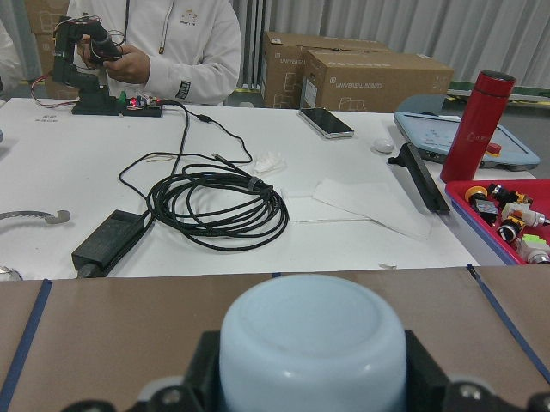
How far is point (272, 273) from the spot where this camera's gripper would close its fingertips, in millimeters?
292

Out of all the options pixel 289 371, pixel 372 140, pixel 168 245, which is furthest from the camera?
pixel 372 140

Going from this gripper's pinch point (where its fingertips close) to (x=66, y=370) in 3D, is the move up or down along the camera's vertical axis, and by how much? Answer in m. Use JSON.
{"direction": "down", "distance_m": 0.081}

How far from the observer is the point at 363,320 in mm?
124

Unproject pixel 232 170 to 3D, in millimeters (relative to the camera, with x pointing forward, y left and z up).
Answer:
(765, 85, 68)

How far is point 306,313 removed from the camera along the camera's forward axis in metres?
0.126

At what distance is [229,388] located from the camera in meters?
0.119

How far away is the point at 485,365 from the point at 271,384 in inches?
14.12

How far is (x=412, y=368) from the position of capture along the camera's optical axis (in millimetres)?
127

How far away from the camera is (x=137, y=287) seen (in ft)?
1.365

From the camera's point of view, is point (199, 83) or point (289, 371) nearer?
point (289, 371)

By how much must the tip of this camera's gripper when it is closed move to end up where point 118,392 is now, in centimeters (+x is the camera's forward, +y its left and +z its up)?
(16.5, 14.1, -9.5)

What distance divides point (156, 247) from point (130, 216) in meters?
0.061

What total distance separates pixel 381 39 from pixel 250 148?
111.76 inches

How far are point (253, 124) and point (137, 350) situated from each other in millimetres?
699

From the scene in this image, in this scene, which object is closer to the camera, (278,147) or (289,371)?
(289,371)

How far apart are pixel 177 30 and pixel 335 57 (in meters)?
1.586

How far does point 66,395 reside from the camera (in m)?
0.318

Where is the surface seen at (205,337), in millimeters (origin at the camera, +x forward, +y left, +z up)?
(149, 27, -49)

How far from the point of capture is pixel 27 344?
1.152 feet

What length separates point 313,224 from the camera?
66.5 cm

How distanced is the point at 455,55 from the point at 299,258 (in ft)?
11.397

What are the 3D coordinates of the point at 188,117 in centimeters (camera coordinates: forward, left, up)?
(95.7, 21.1, 21.3)

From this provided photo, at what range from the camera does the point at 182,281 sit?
42.9 cm

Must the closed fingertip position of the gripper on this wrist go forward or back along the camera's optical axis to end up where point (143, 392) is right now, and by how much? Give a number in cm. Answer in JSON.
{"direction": "forward", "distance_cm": 16.7}

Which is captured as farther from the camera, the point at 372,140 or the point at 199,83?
the point at 199,83

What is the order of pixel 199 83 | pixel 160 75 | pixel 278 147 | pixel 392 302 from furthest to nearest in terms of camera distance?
pixel 199 83, pixel 160 75, pixel 278 147, pixel 392 302
